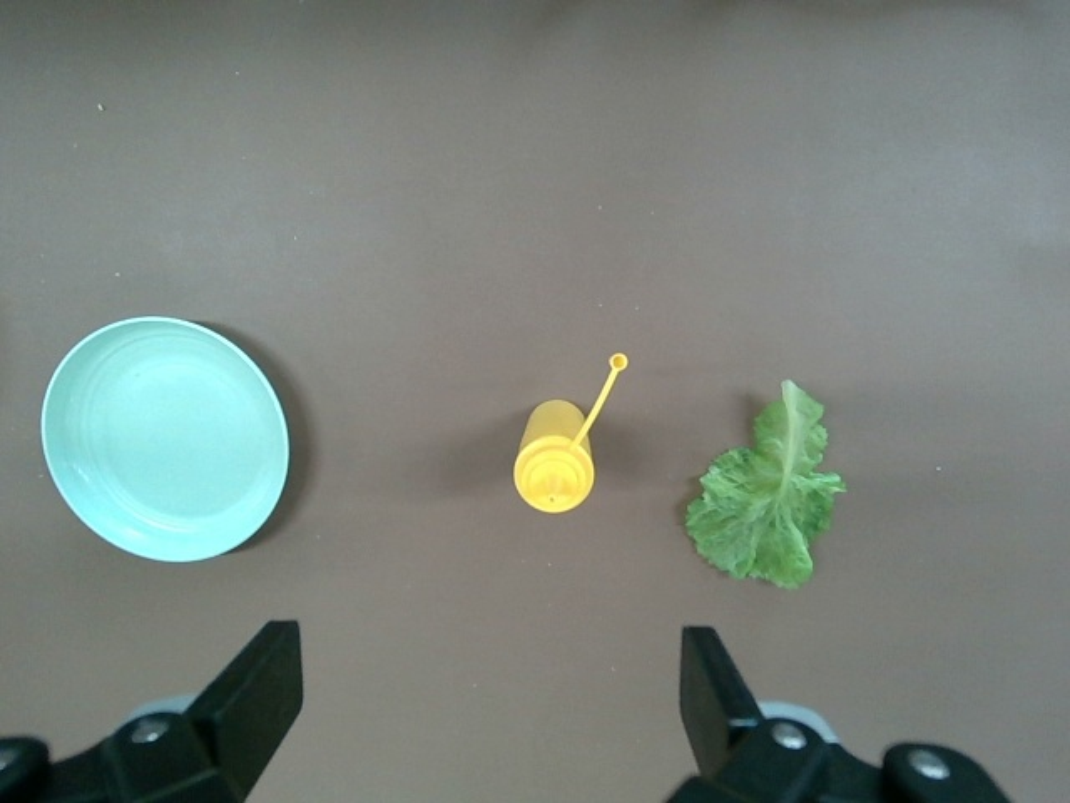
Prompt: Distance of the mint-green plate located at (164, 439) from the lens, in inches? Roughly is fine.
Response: 21 in

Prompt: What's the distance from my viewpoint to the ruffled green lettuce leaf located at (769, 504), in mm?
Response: 507 mm

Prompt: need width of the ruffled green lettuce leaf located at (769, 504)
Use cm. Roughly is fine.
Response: 10 cm

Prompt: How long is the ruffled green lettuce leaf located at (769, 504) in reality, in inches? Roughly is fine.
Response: 6 in

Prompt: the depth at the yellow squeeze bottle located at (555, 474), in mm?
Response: 372 mm

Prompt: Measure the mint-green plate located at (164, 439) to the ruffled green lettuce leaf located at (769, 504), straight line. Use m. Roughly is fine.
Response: 0.49 m

